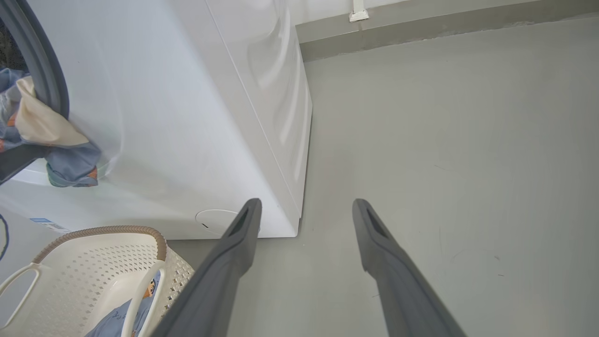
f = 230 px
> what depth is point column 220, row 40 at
The camera is 194 millimeters from point column 220, row 40.
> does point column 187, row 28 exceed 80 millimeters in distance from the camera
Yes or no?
Yes
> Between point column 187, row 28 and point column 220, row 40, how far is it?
~42 millimeters
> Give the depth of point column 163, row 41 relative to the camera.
Roughly 153 millimeters.
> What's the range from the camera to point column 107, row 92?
Maybe 202 millimeters.
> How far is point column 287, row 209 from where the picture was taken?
About 337 millimeters from the camera.
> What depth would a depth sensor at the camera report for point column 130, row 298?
Its depth is about 415 millimeters.
